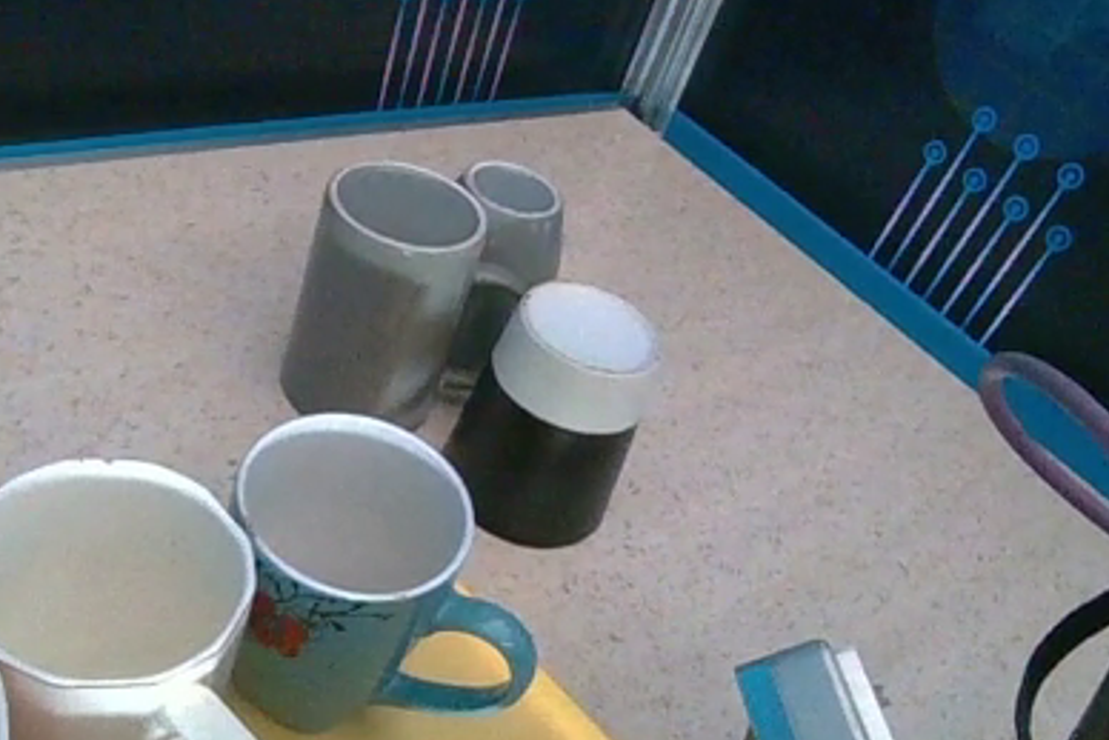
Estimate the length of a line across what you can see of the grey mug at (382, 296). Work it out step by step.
Physical size ≈ 7.3 cm
Opposite edges: (307, 275), (458, 318)
Size in pixels = √((458 − 307)² + (318 − 275)²) = 157 px
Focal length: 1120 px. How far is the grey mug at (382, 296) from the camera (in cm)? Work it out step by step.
Depth = focal length × physical size / size in pixels = 1120 × 7.3 / 157 = 52.1 cm
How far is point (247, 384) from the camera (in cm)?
56.1
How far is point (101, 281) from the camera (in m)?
0.588
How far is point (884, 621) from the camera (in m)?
0.560
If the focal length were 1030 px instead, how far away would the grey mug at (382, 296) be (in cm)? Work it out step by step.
Depth = focal length × physical size / size in pixels = 1030 × 7.3 / 157 = 47.9 cm
